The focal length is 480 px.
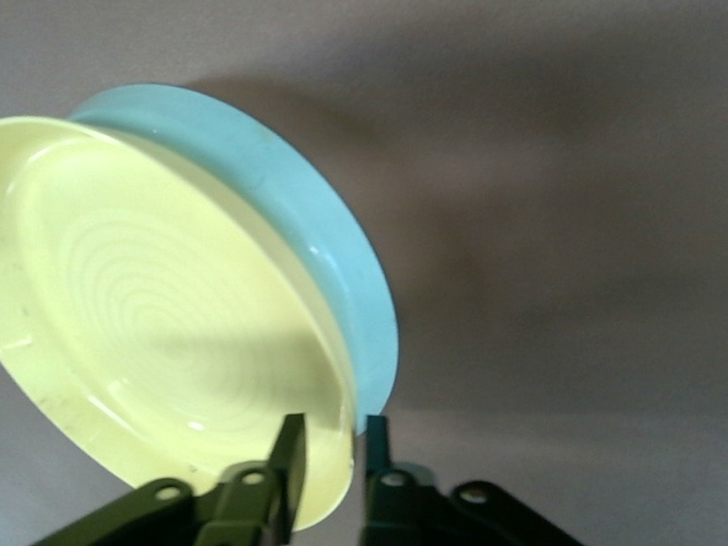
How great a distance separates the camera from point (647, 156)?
11.9 cm

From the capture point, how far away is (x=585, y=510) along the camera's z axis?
18.2 centimetres

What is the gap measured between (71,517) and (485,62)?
445 mm

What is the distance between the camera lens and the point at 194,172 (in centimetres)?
12.9

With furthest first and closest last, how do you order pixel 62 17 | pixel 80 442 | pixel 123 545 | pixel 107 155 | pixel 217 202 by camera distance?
pixel 80 442 > pixel 62 17 > pixel 107 155 > pixel 217 202 > pixel 123 545

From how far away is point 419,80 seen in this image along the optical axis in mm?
133

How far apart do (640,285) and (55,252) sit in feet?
0.65

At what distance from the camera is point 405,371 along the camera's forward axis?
0.608ft

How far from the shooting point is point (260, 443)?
0.19 m

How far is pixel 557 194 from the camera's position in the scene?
13.2 centimetres

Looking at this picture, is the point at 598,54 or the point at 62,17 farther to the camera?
the point at 62,17

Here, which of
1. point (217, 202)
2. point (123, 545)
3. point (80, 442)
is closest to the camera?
point (123, 545)

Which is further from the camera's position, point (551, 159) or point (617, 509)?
point (617, 509)

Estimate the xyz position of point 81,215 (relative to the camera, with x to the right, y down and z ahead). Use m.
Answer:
(-0.097, -0.020, 0.163)

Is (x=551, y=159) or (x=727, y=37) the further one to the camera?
(x=551, y=159)

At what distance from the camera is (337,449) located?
0.16 metres

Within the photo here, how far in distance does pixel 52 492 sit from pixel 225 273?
34.6cm

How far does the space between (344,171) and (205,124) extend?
4.4 centimetres

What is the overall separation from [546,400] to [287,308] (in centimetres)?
9.5

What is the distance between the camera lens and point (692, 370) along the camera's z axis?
0.457 ft

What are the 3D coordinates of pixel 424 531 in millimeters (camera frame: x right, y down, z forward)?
(14, 58, 106)

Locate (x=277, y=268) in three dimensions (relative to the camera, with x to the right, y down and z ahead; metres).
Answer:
(-0.023, -0.001, 0.125)

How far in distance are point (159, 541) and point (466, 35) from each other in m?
0.14
